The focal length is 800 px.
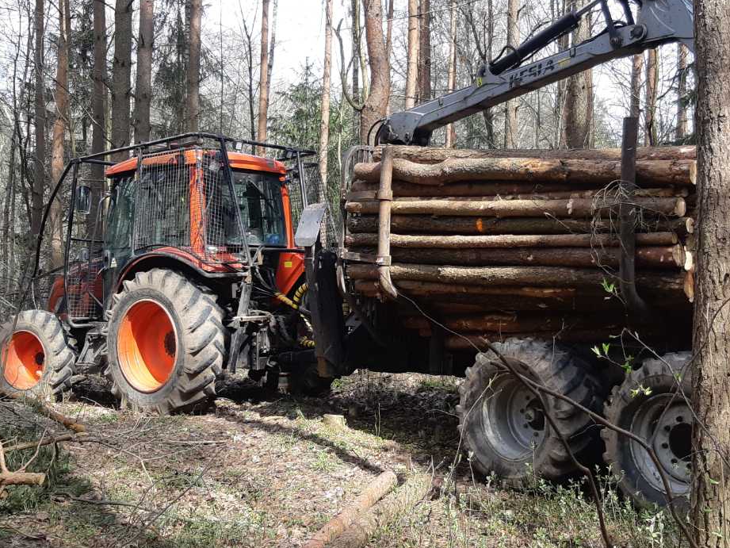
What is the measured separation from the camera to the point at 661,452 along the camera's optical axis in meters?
5.01

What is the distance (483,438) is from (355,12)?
700 inches

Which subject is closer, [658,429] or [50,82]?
[658,429]

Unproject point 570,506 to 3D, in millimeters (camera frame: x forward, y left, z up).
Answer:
(4989, -1307, -1478)

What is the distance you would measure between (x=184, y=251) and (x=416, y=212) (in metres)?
2.88

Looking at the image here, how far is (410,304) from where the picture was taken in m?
6.67

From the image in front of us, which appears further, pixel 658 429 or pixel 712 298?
pixel 658 429

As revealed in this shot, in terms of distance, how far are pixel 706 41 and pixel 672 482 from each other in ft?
9.20

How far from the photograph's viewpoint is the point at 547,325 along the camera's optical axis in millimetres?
6006

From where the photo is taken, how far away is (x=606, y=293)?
5424 millimetres

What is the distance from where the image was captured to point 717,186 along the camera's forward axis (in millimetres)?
3560

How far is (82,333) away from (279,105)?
2792cm

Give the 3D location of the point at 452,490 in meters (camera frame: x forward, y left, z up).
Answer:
(5.58, -0.62, -1.52)

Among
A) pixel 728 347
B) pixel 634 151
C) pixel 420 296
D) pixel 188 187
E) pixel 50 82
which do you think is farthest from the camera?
pixel 50 82

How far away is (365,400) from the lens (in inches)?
358

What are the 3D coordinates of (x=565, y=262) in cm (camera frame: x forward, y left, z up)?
(543, -139, 8)

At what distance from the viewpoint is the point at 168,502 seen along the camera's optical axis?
5.08m

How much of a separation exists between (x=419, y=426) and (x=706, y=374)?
14.6ft

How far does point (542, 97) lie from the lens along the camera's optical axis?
111 feet

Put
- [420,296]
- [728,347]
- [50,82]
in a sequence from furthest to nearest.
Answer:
[50,82] → [420,296] → [728,347]

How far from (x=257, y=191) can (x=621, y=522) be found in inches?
207

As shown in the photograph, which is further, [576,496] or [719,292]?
[576,496]

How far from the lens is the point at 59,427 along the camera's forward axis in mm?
5936
